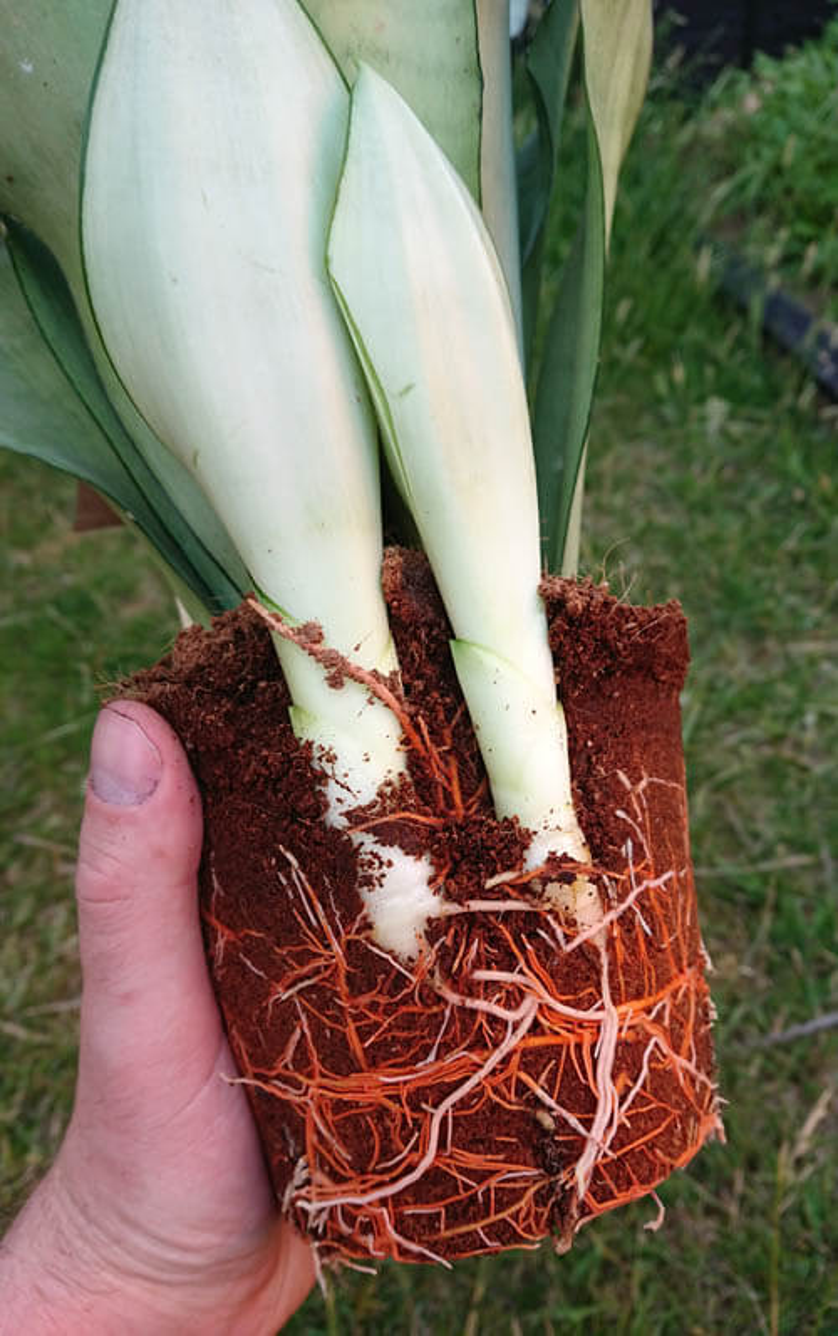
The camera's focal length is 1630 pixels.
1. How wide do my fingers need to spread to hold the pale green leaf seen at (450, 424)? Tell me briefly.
2.9 cm wide.
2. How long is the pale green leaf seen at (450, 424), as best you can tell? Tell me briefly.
16.5 cm or so.
